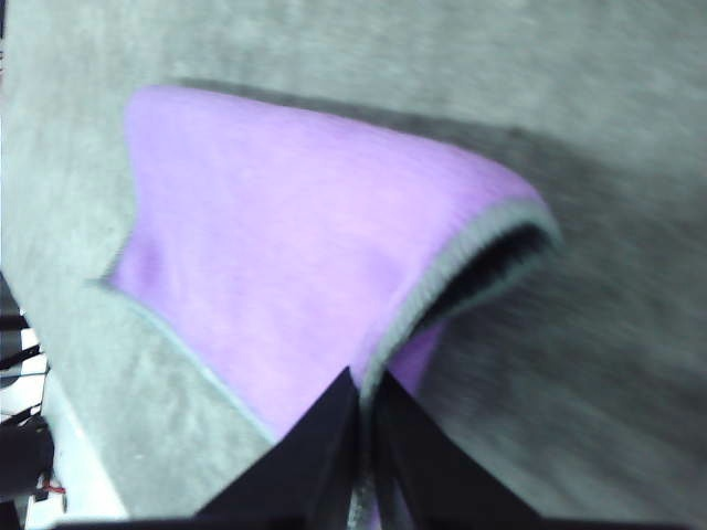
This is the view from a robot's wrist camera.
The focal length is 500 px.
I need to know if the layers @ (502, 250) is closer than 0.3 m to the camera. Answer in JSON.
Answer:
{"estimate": true}
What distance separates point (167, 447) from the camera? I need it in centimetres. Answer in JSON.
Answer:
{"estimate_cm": 26.5}
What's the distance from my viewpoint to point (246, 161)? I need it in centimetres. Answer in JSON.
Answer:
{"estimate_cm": 18.4}
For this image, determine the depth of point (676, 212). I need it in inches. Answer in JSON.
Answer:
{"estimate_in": 3.9}
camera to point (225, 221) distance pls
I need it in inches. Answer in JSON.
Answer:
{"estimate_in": 8.1}
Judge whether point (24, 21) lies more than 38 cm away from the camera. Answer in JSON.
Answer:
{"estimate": true}
